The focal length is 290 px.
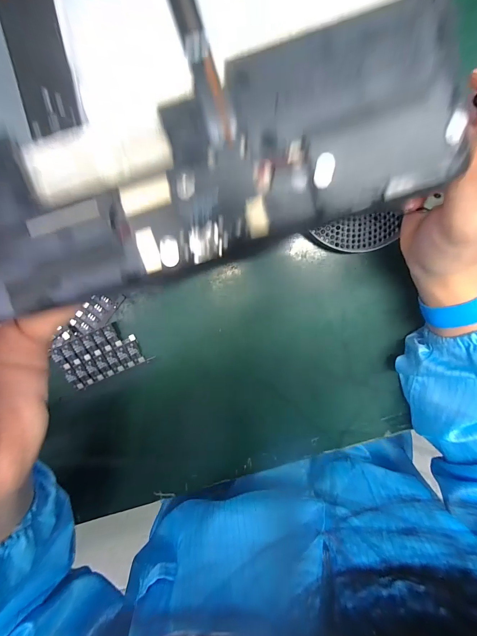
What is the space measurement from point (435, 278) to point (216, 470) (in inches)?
11.30

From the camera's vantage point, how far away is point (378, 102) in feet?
0.242

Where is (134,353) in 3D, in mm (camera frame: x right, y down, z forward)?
(-108, 37, 297)

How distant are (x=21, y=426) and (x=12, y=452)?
11 millimetres

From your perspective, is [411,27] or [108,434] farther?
[108,434]

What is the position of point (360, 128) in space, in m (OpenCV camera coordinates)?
(0.032, -0.049, 0.074)

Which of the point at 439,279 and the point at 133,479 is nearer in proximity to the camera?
the point at 439,279

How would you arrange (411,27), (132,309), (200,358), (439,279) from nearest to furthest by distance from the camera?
1. (411,27)
2. (439,279)
3. (132,309)
4. (200,358)

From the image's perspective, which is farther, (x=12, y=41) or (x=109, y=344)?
(x=109, y=344)

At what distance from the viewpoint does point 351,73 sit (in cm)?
7.2

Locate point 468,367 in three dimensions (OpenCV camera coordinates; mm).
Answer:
(182, 39, 227)

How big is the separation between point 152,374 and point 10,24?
29.0cm

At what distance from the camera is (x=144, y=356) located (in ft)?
0.990

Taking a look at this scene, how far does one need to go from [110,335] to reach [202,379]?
10.9 centimetres

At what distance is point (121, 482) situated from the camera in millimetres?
331

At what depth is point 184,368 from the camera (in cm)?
32.3

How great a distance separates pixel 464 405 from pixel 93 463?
37.4 cm

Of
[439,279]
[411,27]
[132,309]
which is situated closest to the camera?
[411,27]

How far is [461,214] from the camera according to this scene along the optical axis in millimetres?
161

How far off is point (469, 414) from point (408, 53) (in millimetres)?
264

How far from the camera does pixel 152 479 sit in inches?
13.17

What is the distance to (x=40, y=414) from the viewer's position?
0.139m

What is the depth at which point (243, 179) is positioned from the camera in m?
0.077
